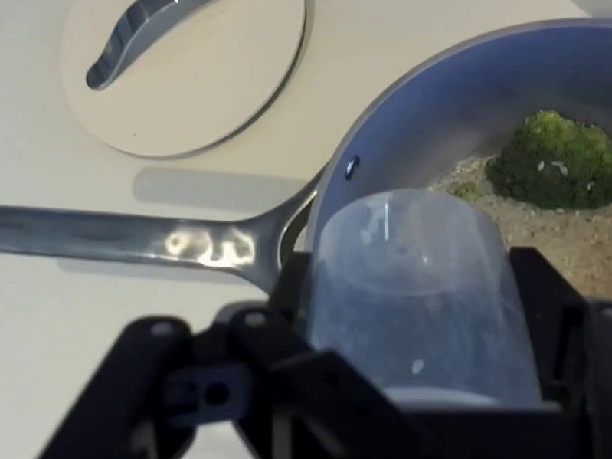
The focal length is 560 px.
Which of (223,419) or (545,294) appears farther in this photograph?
(545,294)

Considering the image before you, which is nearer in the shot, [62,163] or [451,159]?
[451,159]

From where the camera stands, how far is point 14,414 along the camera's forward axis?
16.38 inches

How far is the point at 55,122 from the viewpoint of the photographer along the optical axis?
0.455 m

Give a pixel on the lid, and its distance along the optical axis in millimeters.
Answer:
(191,109), 402 millimeters

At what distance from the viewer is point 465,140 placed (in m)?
0.317

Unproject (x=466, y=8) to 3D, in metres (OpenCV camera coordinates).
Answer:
(0.106, -0.145, 0.367)

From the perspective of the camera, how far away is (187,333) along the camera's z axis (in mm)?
113

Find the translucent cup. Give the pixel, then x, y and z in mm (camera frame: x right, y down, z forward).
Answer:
(420, 316), at (26, 20, 131)

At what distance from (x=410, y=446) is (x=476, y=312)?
6.2 cm

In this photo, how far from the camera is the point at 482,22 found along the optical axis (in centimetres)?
36.3

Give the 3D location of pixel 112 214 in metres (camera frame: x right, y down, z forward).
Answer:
(-0.095, -0.007, 0.274)

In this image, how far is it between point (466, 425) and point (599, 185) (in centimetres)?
23.7

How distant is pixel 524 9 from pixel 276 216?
0.227 m

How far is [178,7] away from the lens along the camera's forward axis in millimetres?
400

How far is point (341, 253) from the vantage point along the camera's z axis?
0.147m

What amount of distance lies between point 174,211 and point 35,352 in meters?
0.151

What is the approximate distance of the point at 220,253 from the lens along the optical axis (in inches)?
10.17

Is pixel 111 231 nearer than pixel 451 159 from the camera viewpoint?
Yes

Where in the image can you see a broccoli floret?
(558, 166)
